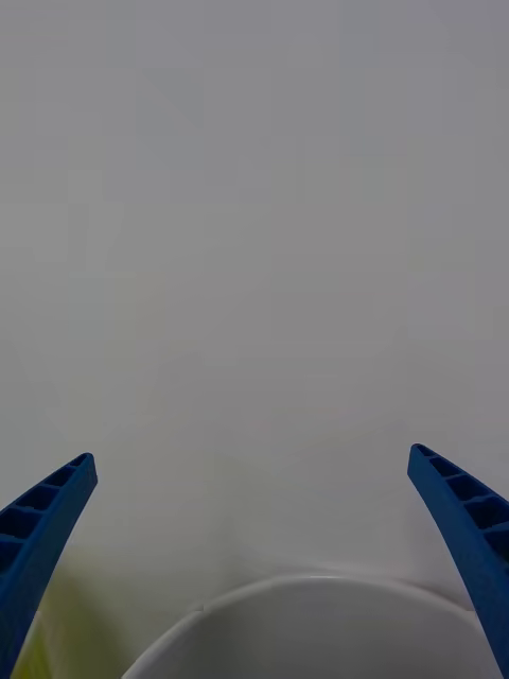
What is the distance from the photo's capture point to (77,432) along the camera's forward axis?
281 millimetres

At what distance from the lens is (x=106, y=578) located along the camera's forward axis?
295mm

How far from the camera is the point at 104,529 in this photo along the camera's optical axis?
286mm

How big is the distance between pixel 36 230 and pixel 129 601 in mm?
263

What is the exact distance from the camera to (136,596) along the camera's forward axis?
29.1cm

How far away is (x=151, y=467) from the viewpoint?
0.270m

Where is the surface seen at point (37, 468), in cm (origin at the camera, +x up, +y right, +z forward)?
(-9.1, -15.3, 29.3)

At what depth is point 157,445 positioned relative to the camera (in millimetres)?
266

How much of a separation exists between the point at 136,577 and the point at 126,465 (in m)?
0.084

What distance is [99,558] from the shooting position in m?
0.293

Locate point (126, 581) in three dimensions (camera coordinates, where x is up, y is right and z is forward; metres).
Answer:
(-0.170, -0.089, 0.290)

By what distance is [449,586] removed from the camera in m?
0.229

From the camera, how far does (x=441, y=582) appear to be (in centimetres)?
23.0

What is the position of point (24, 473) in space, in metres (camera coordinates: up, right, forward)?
(-0.096, -0.164, 0.296)

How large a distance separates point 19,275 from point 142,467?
15.0 centimetres
